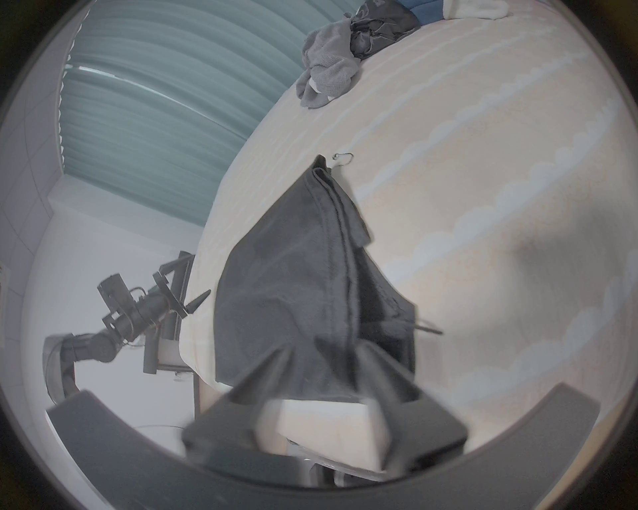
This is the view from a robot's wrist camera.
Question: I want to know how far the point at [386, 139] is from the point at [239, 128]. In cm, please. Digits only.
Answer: 168.3

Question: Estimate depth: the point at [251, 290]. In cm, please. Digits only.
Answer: 22.1

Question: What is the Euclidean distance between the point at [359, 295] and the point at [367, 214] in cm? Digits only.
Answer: 6.3

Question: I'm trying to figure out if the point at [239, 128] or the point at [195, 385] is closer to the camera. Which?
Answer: point at [239, 128]

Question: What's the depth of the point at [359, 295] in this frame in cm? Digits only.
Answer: 10.8

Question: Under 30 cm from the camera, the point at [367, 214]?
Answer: Yes

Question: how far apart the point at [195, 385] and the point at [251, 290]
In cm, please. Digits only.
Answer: 268.2

